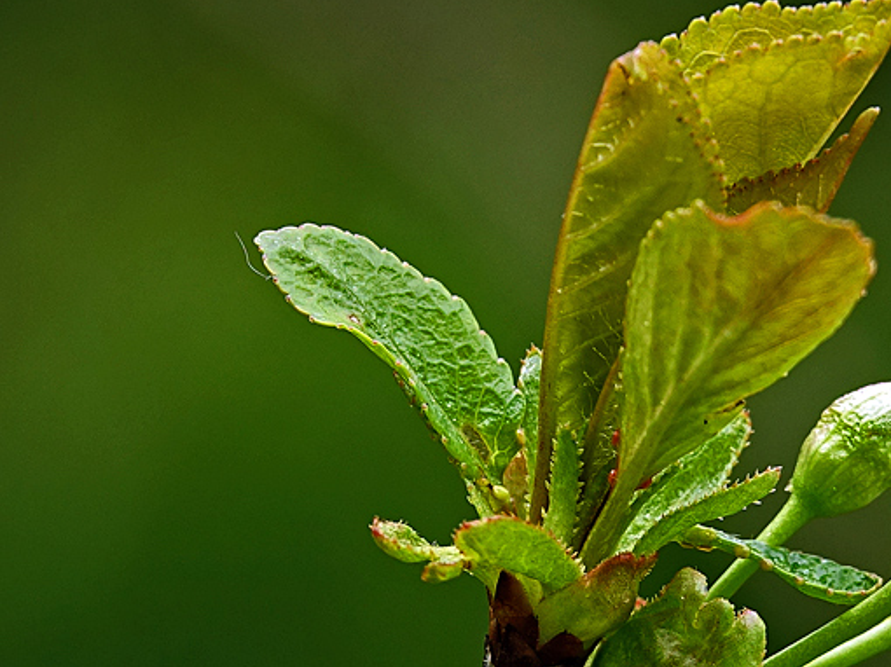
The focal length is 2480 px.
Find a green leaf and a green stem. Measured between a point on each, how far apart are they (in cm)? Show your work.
Green leaf: at (617, 220), depth ≈ 8.2 cm
Green stem: at (848, 655), depth ≈ 9.1 cm
Gap across the image ≈ 1.7 cm
Depth gap = 9.1 − 8.2 = 0.9 cm
Straight-line distance = √(gap across the image² + depth gap²) = √(1.7² + 0.9²) = 1.9 cm
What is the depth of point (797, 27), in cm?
8.2
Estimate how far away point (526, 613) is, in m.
0.087
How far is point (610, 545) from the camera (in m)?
0.087
